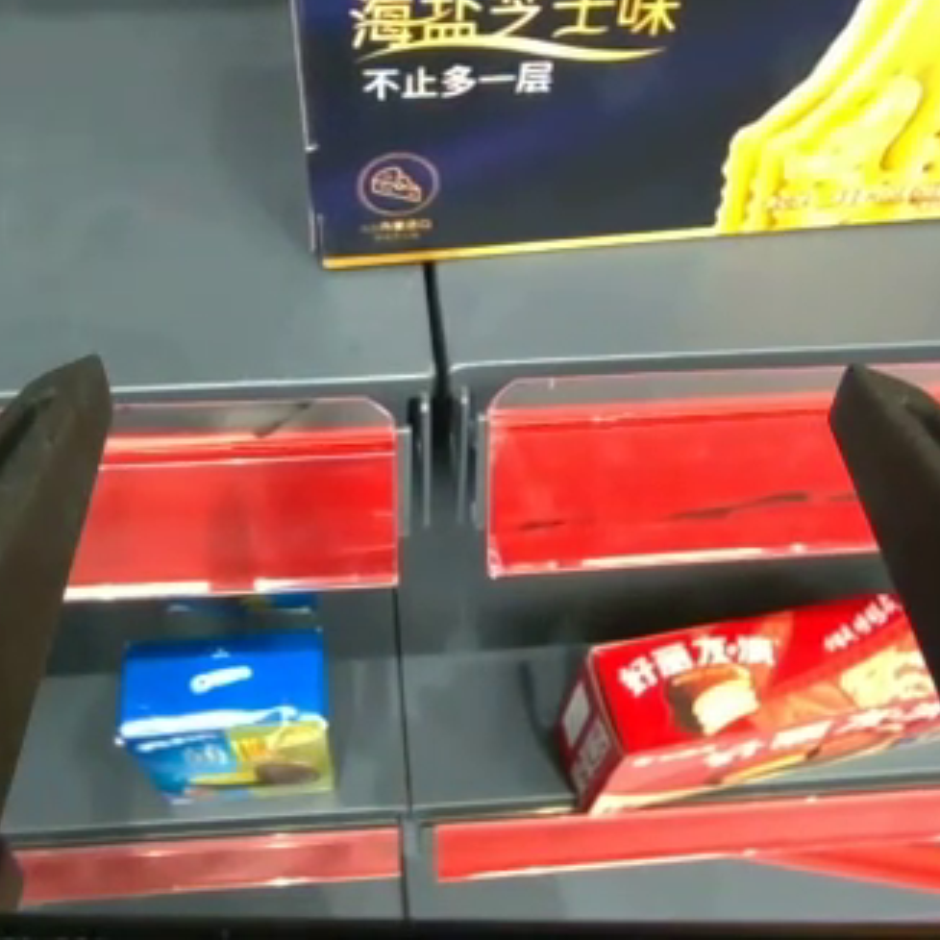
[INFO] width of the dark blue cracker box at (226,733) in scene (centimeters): 9.4
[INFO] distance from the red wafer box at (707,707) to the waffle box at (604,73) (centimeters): 34.6
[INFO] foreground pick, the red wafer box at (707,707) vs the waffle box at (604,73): waffle box
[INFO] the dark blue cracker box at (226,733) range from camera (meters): 0.438
